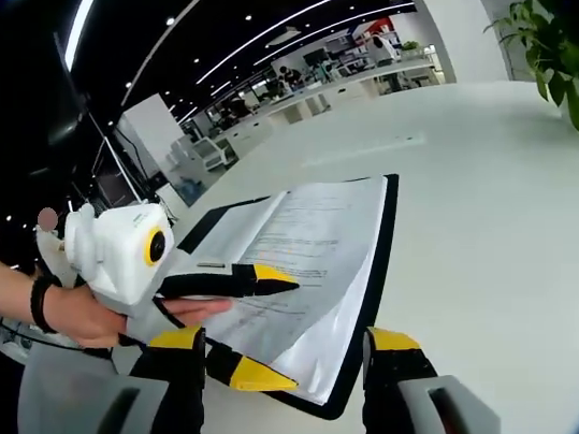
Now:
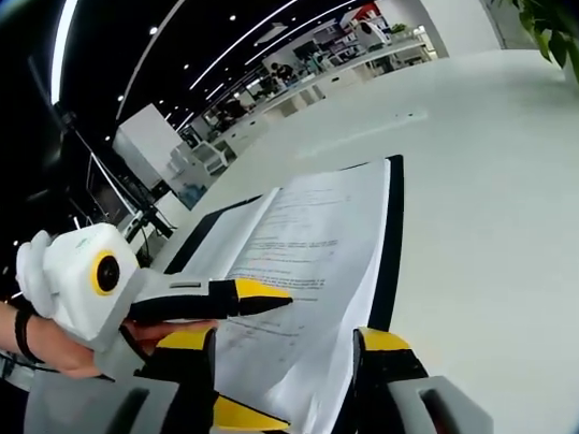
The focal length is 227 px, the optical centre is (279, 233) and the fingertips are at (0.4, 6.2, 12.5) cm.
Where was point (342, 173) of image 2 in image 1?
[344, 184]
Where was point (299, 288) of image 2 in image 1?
[304, 276]
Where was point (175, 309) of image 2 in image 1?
[202, 286]
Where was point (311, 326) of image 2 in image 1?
[315, 307]
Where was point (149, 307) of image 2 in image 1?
[179, 283]
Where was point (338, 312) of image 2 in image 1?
[338, 297]
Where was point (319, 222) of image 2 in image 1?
[323, 225]
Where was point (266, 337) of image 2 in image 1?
[275, 315]
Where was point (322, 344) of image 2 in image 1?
[324, 321]
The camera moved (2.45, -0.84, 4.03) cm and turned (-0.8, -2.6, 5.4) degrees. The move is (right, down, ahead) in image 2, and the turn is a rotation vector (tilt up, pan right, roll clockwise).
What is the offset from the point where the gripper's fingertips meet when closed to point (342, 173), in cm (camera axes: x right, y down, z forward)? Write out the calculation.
Match in image 1: (344, 184)
Lens distortion: small
With the camera's turn undone = (344, 184) rotated by (0.8, 2.6, -5.4) degrees = (350, 173)
Disparity in x = 350 - 342 = 8 px, too small to triangulate
Depth by eye ~ 29.3 cm
Right of the camera ~ 8.5 cm
Down from the camera ~ -8.2 cm
Offset = (right, down, depth) - fingertips = (8.5, -8.2, 29.3) - (0.4, 6.2, 12.5) = (8.1, -14.4, 16.8) cm
Between the fingers? no
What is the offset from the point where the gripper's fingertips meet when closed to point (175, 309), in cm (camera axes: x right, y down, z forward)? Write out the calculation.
Match in image 1: (202, 286)
Lens distortion: too large to triangulate
Depth by eye ~ 16.2 cm
Right of the camera ~ -8.4 cm
Down from the camera ~ 6.2 cm
Offset = (right, down, depth) - fingertips = (-8.4, 6.2, 16.2) - (0.4, 6.2, 12.5) = (-8.8, 0.0, 3.7) cm
Between the fingers? no
